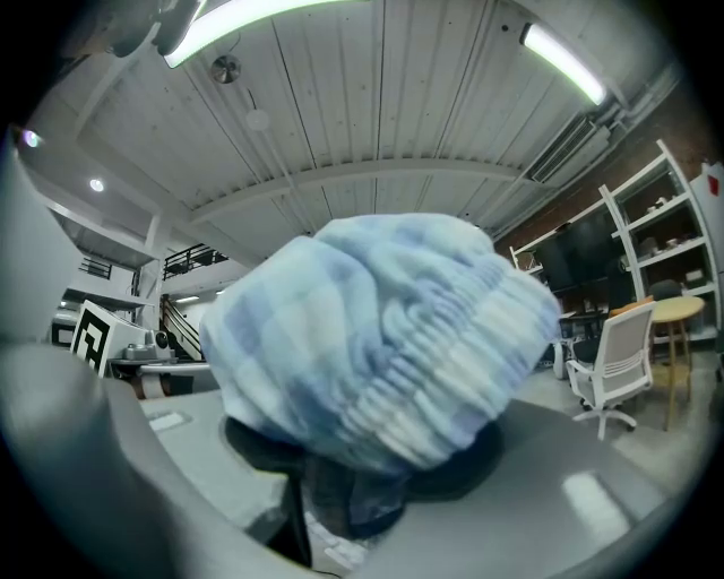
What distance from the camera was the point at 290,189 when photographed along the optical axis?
180.4 cm

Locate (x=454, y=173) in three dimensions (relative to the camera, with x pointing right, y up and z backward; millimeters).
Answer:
(1201, 1551, -1871)

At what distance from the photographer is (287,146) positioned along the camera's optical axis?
1437 mm

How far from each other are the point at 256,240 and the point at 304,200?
153.6cm

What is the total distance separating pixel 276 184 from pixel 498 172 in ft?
10.114

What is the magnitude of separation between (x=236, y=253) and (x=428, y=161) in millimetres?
3758

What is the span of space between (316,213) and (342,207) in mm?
452

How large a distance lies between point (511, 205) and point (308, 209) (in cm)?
422.1

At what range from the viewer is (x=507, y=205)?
112.63 inches

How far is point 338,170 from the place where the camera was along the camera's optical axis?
5.870ft

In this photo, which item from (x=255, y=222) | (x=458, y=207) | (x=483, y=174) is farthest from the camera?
(x=458, y=207)

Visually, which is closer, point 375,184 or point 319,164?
point 319,164

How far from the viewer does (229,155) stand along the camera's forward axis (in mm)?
1281

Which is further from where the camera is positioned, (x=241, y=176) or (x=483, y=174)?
(x=483, y=174)

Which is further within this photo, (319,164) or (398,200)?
(398,200)

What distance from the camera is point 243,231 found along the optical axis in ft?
8.799

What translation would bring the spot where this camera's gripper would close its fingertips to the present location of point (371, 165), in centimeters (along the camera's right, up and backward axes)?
(9.6, 155.2, -169.4)

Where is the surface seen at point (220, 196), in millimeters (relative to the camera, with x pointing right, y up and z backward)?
(-1988, 1289, -1763)

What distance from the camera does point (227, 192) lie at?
5.785 ft

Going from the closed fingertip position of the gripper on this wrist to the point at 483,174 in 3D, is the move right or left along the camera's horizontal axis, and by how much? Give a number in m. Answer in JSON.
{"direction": "right", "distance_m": 1.695}

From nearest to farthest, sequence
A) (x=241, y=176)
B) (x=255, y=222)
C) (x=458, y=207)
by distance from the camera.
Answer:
(x=241, y=176)
(x=255, y=222)
(x=458, y=207)

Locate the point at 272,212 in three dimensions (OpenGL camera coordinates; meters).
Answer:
(-1.476, 1.242, -2.406)

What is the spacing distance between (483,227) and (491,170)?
243.4 cm

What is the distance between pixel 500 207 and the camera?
9.716 ft

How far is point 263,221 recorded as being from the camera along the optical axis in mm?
2565

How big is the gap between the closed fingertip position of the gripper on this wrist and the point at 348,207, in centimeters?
296.3
